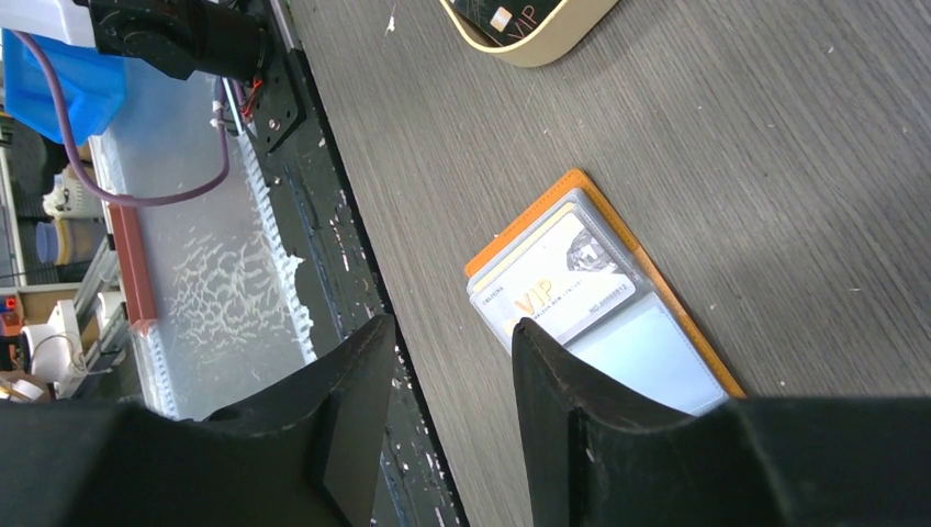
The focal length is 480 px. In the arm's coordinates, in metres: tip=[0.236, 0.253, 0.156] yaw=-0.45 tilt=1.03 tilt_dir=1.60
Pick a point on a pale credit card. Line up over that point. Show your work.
Pale credit card: pixel (560, 284)
Going straight down, the gripper lands at: (600, 300)
Offset right in the picture: about -0.022 m
Offset up in the picture: about 0.008 m
Picture right, in the arm's axes = (cos(yaw), sin(yaw)) = (cos(-0.45), sin(-0.45)) = (0.900, -0.435)
Picture up, in the arm's axes = (-sin(yaw), cos(yaw)) = (0.435, 0.900)
Move = offset right * picture right + offset up * picture up = -0.022 * (0.900, -0.435) + 0.008 * (0.435, 0.900) = (-0.016, 0.017) m
New position = tip + move = (0.236, 0.253) + (-0.016, 0.017) = (0.220, 0.270) m
Length of the move = sqrt((-0.016)^2 + 0.017^2) = 0.023 m
Lined up to begin with (within 0.02 m)? 0.023 >= 0.02, so no
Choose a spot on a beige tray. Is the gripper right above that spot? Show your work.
Beige tray: pixel (560, 37)
Going straight down, the gripper lands at: (600, 300)
Offset right in the picture: about -0.018 m
Offset up in the picture: about 0.140 m
Picture right, in the arm's axes = (cos(yaw), sin(yaw)) = (cos(-0.45), sin(-0.45)) = (0.900, -0.435)
Picture up, in the arm's axes = (-sin(yaw), cos(yaw)) = (0.435, 0.900)
Move = offset right * picture right + offset up * picture up = -0.018 * (0.900, -0.435) + 0.140 * (0.435, 0.900) = (0.045, 0.134) m
New position = tip + move = (0.236, 0.253) + (0.045, 0.134) = (0.281, 0.387) m
Length of the move = sqrt(0.045^2 + 0.134^2) = 0.141 m
Lined up (within 0.02 m)? 0.141 >= 0.02, so no
